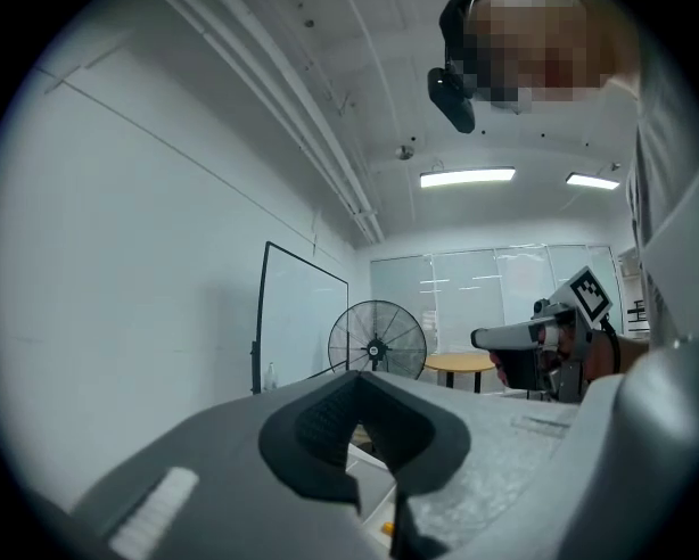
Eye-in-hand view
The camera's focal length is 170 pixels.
Depth comparison between the surface at column 380, row 246 and the surface at column 376, row 331: which is farther? Answer in JSON.
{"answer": "surface at column 380, row 246"}
What distance is there between the surface at column 376, row 331 and the surface at column 380, row 246 (m)? Answer in JSON.
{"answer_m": 2.02}
depth check: the surface at column 331, row 342 beyond the surface at column 462, row 283? Answer in JSON.
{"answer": false}
Please report how much more distance separates the camera from the surface at column 454, row 355 than from the surface at column 243, row 165. [m] Answer in JSON.
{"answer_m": 0.91}
